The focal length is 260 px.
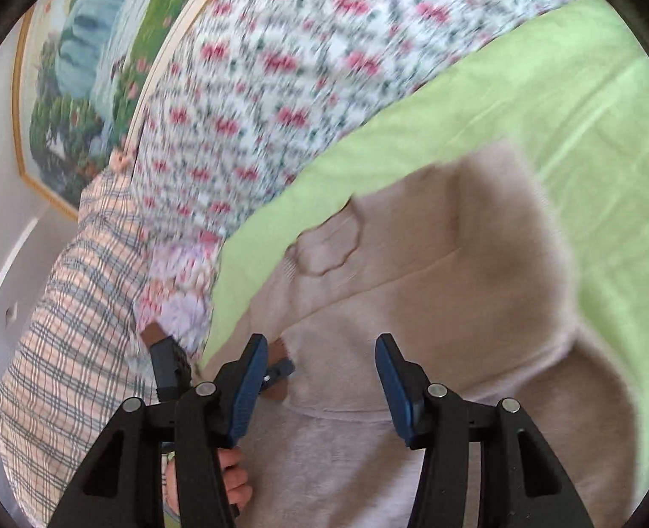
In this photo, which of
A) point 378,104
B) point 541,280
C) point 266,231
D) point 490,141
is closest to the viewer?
point 541,280

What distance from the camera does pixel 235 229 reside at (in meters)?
0.624

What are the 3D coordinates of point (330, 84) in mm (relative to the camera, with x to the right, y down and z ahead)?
(11, -272, 329)

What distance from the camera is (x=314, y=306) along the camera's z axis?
310 millimetres

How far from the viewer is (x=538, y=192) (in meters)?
0.158

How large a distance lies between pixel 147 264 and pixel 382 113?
71.8 centimetres

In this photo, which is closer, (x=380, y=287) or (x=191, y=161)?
(x=380, y=287)

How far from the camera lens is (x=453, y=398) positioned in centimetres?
7.0

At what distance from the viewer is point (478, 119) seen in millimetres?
227

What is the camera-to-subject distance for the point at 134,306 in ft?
1.986

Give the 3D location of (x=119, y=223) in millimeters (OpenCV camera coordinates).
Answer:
(-598, -126, 588)

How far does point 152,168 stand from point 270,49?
1.277 ft

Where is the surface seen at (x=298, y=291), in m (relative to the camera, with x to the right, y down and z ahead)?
(-0.034, 0.036, 0.344)

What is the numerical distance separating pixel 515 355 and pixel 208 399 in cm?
16.1

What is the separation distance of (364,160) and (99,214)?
777mm

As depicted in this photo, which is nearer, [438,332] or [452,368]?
[452,368]

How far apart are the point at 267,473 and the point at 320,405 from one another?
11.0cm

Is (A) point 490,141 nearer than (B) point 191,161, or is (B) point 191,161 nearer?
(A) point 490,141

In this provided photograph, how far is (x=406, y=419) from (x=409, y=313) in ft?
0.489

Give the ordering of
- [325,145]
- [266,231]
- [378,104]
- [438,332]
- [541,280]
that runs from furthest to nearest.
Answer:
1. [266,231]
2. [325,145]
3. [378,104]
4. [438,332]
5. [541,280]

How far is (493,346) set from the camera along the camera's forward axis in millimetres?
135

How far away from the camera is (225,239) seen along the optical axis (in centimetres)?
64.7

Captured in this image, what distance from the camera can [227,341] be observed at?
0.467m
